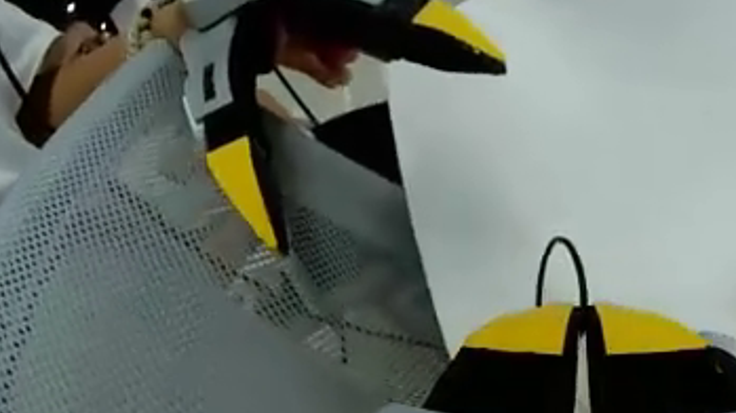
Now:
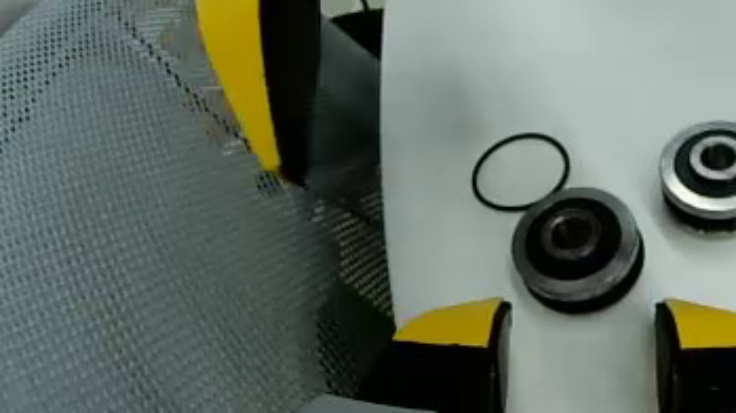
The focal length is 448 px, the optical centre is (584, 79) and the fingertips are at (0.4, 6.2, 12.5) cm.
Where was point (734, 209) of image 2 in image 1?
out of view
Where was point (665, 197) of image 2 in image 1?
out of view
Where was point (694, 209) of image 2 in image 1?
out of view
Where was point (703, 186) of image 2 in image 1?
out of view
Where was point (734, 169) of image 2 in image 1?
out of view
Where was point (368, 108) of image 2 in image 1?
[376, 230]
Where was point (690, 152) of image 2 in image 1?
out of view
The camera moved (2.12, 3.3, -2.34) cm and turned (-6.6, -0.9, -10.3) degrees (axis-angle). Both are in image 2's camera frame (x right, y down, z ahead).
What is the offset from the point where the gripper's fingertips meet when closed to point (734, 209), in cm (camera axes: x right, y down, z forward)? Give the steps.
In image 1: out of view, so can't triangulate
Estimated depth: about 13.4 cm
Right of the camera: about 4.8 cm
Down from the camera: about 4.2 cm
Offset = (right, down, depth) - fingertips = (4.8, 4.2, 13.4) - (0.4, 6.2, 12.5) = (4.4, -2.0, 0.9) cm
Between the fingers? no
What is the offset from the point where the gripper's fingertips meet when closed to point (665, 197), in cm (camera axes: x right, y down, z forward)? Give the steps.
In image 1: out of view, so can't triangulate
Estimated depth: about 15.4 cm
Right of the camera: about 2.9 cm
Down from the camera: about 4.2 cm
Offset = (right, down, depth) - fingertips = (2.9, 4.2, 15.4) - (0.4, 6.2, 12.5) = (2.5, -2.0, 2.9) cm
Between the fingers? no
